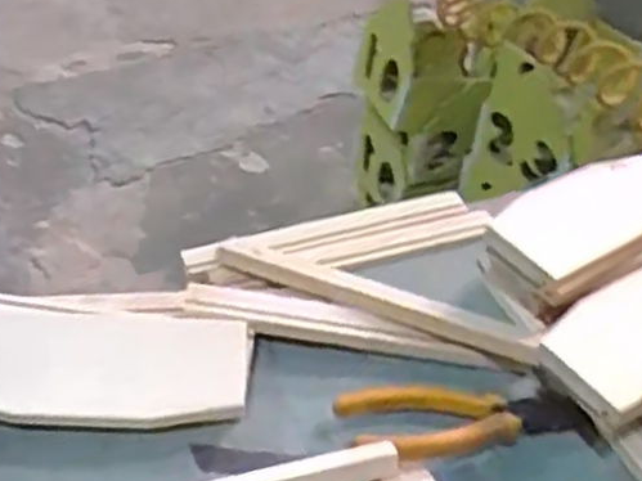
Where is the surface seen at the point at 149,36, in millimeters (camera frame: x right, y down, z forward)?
(-329, -392, 1737)

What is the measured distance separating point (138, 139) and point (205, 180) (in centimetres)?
15.5

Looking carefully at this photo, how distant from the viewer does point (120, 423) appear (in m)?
0.518

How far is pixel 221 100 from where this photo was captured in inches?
61.77

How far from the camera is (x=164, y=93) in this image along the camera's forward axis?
1.685 m

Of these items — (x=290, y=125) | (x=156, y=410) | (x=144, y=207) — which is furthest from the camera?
(x=290, y=125)

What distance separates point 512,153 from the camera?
1.141 m

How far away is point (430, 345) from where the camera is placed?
22.71 inches

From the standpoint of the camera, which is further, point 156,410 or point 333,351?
point 333,351

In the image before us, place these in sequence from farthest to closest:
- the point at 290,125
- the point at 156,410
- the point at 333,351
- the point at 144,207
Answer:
1. the point at 290,125
2. the point at 144,207
3. the point at 333,351
4. the point at 156,410

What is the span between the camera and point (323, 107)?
1589 millimetres

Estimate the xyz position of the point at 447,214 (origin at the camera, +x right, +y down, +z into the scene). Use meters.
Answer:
(0.095, -0.020, 0.687)

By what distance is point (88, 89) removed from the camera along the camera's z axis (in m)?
1.563

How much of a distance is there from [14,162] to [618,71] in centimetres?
96.9

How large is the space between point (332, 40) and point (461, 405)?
136.8 centimetres

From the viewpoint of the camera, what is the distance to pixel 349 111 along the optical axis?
159.2 cm

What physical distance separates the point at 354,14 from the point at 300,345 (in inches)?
52.06

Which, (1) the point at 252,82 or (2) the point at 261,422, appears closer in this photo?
(2) the point at 261,422

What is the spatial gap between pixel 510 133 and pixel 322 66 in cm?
62.5

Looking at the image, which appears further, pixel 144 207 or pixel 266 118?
pixel 266 118

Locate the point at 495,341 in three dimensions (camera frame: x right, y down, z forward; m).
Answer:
(0.108, 0.062, 0.561)

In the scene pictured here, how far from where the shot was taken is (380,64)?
1205mm

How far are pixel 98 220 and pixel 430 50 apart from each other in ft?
1.879
